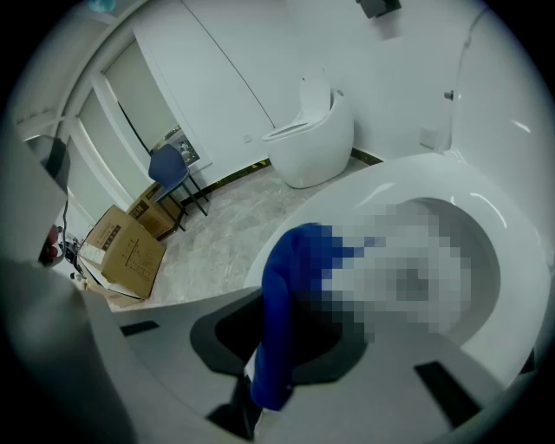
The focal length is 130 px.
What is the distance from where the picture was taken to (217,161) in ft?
4.753

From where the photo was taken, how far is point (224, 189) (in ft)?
5.004

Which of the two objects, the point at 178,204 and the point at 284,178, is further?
the point at 178,204

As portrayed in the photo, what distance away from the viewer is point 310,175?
860 millimetres

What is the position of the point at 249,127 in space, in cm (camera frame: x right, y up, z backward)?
(-34.9, 107.1, -125.5)

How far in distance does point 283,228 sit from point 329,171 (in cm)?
86.6

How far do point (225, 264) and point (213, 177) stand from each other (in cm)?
131.7

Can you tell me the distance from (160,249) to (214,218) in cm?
69.6

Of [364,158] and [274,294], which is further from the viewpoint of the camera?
[364,158]

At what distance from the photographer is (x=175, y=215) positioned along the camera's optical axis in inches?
52.66

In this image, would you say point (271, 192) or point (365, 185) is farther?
point (271, 192)

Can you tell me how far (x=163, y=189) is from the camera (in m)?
1.150

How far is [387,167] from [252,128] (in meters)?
1.540

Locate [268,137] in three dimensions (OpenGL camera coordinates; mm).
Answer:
(-77, 548, -744)

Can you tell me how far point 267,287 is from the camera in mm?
91

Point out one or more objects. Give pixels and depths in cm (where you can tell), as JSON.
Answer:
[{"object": "blue chair", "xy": [170, 169], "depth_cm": 111.1}, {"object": "seat", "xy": [512, 261]}, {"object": "cloth", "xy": [277, 299], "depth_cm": 8.5}]

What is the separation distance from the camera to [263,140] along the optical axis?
2.492 ft

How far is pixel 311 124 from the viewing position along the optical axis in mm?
634
